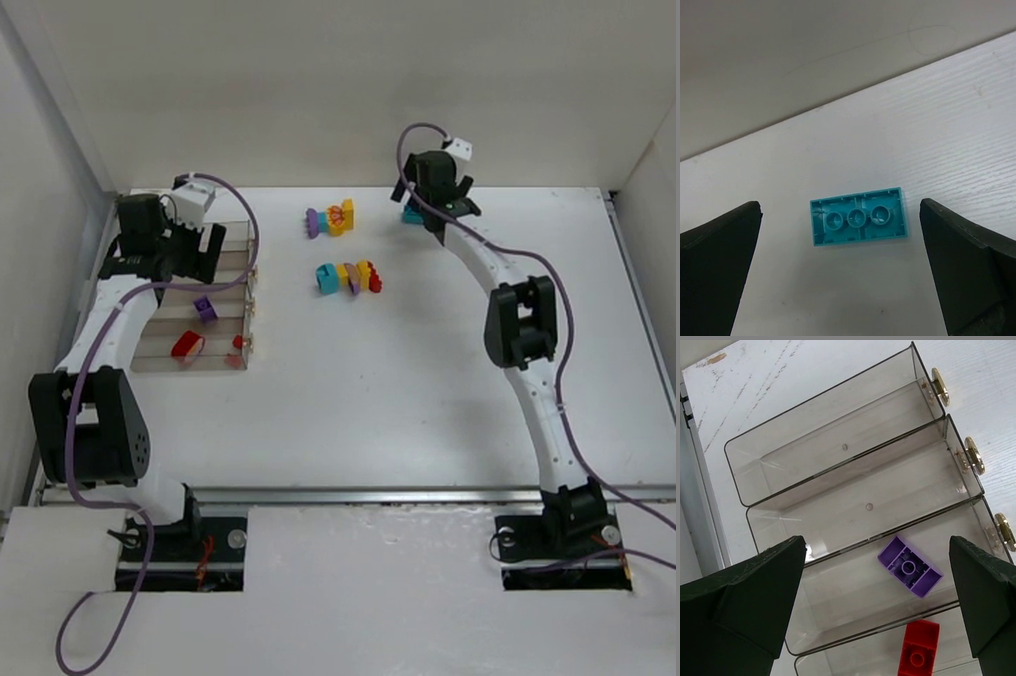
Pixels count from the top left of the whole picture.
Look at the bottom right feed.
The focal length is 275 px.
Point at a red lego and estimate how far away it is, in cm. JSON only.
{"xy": [917, 649], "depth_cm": 25.9}
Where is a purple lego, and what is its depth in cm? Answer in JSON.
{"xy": [910, 566], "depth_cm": 27.2}
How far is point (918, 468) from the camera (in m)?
0.311
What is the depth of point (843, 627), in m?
0.312
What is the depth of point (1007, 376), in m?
0.299
